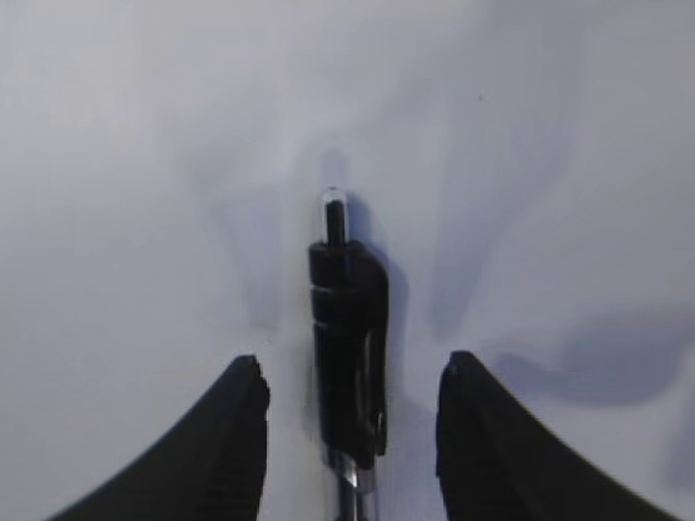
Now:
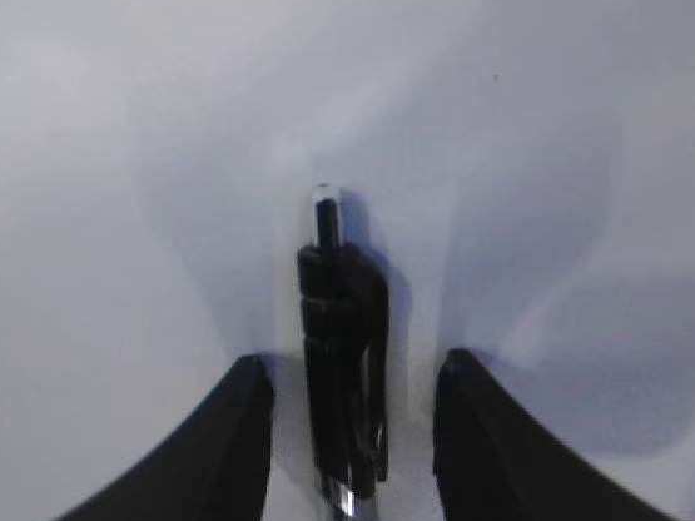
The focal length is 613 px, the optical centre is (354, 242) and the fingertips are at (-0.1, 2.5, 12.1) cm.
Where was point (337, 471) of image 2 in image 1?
[342, 444]
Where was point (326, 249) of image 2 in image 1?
[334, 245]
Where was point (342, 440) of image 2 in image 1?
[346, 416]
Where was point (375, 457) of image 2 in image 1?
[375, 433]
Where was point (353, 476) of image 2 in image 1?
[356, 448]
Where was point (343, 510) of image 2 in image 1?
[347, 479]
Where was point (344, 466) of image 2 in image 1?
[348, 439]
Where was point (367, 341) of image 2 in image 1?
[369, 327]
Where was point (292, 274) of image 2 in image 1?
[302, 266]
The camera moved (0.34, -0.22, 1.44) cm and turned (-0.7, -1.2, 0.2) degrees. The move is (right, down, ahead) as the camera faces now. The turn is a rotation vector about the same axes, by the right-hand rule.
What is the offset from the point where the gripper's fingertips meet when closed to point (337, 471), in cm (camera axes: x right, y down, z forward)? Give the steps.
In image 1: (342, 444)
Lens distortion: small
Corrected for the turn = (342, 444) rotated by (0.7, 1.2, -0.2) degrees = (356, 436)
Shift in y = 436 - 471 = -35 px
Pixels from centre = 436 - 242 = 194 px
Depth = (focal length * move down - pixels from centre * move ahead) / shift = (613 * (-0.22) - 194 * 1.44) / (-35) = (-134.86 - 279.36) / (-35) = -414.22 / (-35) = 11.8 cm
Right of the camera = (x - centre x) * depth / focal length = (337 - 354) * 11.8 / 613 = -0.3 cm
Down from the camera = (y - centre y) * depth / focal length = (471 - 242) * 11.8 / 613 = 4.4 cm
From the fingertips = (right, down, depth) - fingertips = (-0.3, 4.4, 11.8) - (-0.1, 2.5, 12.1) = (-0.2, 1.9, -0.3) cm
Would closing now pinch that exact spot? maybe
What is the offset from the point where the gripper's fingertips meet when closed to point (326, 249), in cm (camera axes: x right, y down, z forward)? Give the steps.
In image 1: (334, 245)
Lens distortion: small
Corrected for the turn = (334, 245) rotated by (0.7, 1.2, -0.2) degrees = (347, 238)
Shift in x = 347 - 326 = 21 px
Pixels from centre = 347 - 354 = -7 px
Depth = (focal length * move right - pixels from centre * move ahead) / shift = (613 * 0.34 - (-7) * 1.44) / 21 = (208.42 - (-10.08)) / 21 = 218.5 / 21 = 10.4 cm
Right of the camera = (x - centre x) * depth / focal length = (326 - 354) * 10.4 / 613 = -0.5 cm
Down from the camera = (y - centre y) * depth / focal length = (249 - 242) * 10.4 / 613 = 0.1 cm
From the fingertips = (right, down, depth) - fingertips = (-0.5, 0.1, 10.4) - (-0.1, 2.5, 12.1) = (-0.4, -2.4, -1.7) cm
Would closing now pinch that exact spot? no
